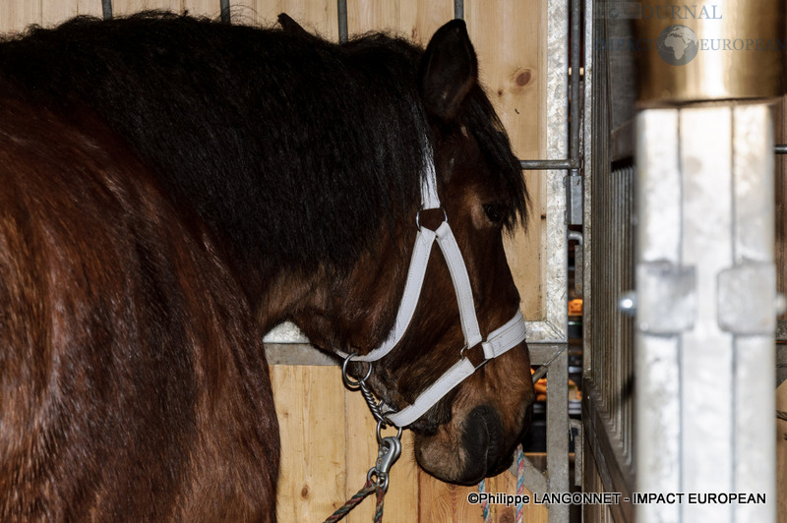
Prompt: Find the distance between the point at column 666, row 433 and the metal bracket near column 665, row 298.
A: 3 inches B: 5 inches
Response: B: 5 inches

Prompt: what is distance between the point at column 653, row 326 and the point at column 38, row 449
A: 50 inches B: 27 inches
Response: B: 27 inches

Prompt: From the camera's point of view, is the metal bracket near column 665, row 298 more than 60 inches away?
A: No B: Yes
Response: A: No

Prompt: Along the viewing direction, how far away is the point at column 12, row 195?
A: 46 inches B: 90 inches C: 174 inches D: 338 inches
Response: A: 46 inches

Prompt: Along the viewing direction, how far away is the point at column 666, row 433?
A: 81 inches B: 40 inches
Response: B: 40 inches

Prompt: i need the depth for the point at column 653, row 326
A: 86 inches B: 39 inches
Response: B: 39 inches

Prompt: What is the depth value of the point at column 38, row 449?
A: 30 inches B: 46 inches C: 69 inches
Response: B: 46 inches

